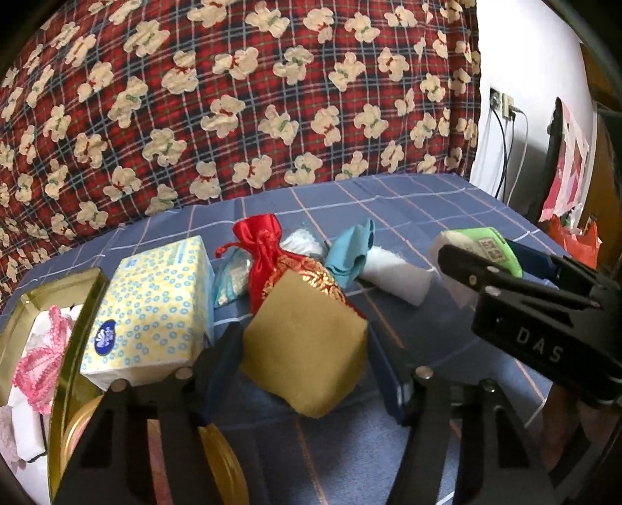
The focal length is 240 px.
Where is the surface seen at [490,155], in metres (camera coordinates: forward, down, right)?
(0.514, -0.348, 0.586)

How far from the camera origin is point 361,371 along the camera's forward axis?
10.8 centimetres

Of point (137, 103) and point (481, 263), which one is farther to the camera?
point (137, 103)

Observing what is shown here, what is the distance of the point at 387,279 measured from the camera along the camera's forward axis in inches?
7.57

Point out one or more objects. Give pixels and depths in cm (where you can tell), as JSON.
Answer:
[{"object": "yellow tissue box", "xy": [152, 303], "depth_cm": 13.1}, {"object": "gold tin", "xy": [70, 351]}, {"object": "red satin pouch", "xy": [272, 253], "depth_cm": 17.0}, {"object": "white towel roll", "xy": [393, 276], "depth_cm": 18.9}, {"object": "crumpled teal cloth", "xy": [350, 253], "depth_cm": 18.6}, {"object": "mustard-gold cloth", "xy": [307, 350], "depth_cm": 10.6}]

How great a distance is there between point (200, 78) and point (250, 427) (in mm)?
425

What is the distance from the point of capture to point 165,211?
37.3 cm

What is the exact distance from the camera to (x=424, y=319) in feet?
0.585

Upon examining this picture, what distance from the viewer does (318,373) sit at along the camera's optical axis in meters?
0.103

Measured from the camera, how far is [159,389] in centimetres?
6.0

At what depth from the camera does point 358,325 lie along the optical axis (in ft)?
0.363

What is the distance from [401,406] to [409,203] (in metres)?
0.358

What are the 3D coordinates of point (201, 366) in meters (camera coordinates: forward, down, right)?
(0.076, 0.037, -0.038)

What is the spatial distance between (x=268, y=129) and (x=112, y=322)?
365mm

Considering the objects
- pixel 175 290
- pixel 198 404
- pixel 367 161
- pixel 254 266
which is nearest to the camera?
pixel 198 404

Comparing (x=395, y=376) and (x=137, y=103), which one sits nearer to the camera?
(x=395, y=376)

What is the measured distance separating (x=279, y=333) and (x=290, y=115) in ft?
1.243

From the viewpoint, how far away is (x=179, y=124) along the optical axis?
11.37 inches
